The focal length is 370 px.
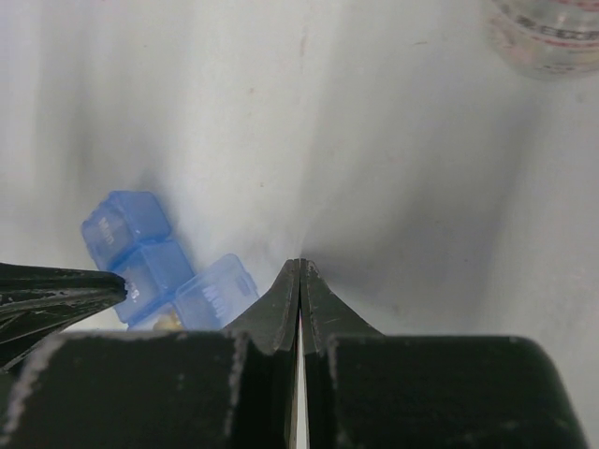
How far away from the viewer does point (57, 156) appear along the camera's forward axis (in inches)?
9.19

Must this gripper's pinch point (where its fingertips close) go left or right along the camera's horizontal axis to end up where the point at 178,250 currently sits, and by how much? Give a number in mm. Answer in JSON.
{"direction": "left", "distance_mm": 60}

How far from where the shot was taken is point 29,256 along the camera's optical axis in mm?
261

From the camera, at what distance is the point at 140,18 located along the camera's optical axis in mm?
187

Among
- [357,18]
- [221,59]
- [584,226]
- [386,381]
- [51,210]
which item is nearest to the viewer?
[386,381]

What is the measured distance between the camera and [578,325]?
0.109m

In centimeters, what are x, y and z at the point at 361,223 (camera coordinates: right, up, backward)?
(2.2, 0.1, -13.9)

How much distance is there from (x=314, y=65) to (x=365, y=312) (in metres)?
0.098

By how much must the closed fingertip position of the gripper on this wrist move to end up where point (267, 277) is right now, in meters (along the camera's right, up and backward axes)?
(-0.015, -0.006, -0.013)

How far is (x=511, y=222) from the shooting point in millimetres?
115

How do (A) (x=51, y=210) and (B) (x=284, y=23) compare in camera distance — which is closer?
(B) (x=284, y=23)

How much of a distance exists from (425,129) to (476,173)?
23 mm

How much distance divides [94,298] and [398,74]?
15.6 centimetres

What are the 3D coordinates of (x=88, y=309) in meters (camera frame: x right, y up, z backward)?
(-0.099, -0.038, -0.166)

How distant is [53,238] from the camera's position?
244 mm

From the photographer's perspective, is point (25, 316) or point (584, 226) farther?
point (25, 316)

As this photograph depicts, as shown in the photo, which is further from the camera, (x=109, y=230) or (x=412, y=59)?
(x=109, y=230)

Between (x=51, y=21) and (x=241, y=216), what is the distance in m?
0.186

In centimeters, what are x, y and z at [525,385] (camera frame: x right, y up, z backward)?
(1.9, -1.4, -3.1)

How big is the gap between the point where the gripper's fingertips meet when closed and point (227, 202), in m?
0.048

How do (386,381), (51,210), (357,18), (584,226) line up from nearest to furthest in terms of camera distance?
(386,381) → (584,226) → (357,18) → (51,210)

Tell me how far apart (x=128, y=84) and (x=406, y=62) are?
14.8 centimetres

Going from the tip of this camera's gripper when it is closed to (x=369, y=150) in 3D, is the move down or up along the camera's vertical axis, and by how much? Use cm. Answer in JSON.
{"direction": "up", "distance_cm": 4.5}

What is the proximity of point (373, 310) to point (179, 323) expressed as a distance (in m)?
0.095

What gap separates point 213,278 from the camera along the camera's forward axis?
6.13 inches

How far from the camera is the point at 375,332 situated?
7.7 centimetres

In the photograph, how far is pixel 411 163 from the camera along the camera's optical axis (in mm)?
128
